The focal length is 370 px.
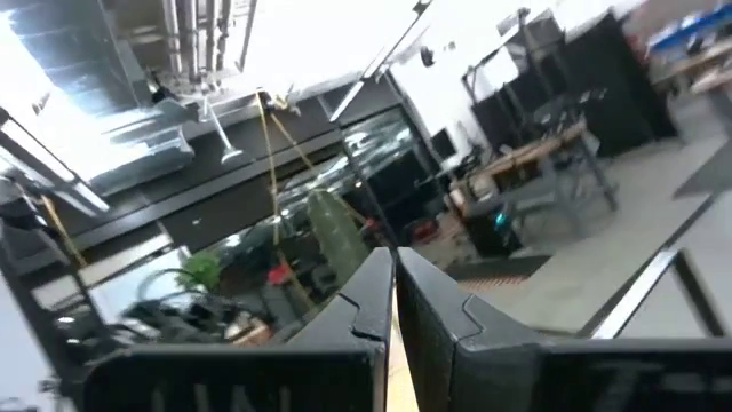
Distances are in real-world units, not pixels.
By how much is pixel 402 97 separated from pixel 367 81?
504 mm

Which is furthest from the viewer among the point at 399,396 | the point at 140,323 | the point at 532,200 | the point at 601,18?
the point at 601,18

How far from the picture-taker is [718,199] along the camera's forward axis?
8.279 feet

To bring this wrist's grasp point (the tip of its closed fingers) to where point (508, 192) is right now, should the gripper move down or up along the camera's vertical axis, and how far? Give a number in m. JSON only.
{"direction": "up", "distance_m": 0.144}

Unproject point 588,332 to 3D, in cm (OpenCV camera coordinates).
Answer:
(118.1, 66.7, 194.3)

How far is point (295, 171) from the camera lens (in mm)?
4731

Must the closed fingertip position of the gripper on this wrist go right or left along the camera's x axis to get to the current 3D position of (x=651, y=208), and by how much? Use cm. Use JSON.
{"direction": "right", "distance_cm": 227.3}

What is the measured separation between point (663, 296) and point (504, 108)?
2630mm

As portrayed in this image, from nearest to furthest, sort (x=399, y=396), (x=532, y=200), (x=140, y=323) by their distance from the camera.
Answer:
(x=399, y=396) → (x=140, y=323) → (x=532, y=200)

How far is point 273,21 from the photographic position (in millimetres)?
3643

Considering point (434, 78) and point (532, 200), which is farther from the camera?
point (434, 78)

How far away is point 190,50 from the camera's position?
11.645 feet

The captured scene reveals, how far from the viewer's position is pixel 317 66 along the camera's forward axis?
4.612m

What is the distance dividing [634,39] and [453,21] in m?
1.898

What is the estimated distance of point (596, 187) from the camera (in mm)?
3464

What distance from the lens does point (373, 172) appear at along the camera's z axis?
4.767 meters

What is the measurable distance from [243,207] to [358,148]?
1.617 metres

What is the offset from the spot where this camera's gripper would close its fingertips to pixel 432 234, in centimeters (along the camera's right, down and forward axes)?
(85.8, 33.8, 460.9)

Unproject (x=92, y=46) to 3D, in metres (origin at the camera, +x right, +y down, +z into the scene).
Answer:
(-2.101, -1.231, 2.844)

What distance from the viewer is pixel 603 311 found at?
6.684ft

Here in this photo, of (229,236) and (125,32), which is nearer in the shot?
(125,32)

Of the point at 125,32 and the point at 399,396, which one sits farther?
the point at 125,32

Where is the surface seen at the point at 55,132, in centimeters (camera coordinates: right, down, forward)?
(-286.2, -68.2, 341.4)

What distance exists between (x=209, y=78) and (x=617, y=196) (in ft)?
14.219

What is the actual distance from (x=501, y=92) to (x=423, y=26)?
1.263 metres

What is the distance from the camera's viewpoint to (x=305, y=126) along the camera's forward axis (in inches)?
189.67

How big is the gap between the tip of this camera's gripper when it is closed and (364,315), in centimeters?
4.4
